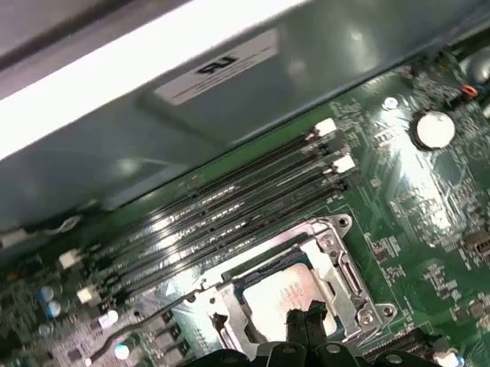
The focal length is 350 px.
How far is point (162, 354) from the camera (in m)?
0.196
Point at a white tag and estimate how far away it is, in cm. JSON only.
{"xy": [257, 50], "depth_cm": 8.4}
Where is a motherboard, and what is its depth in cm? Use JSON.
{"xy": [379, 208], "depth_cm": 19.4}
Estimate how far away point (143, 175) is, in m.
0.164
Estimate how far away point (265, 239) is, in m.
0.194
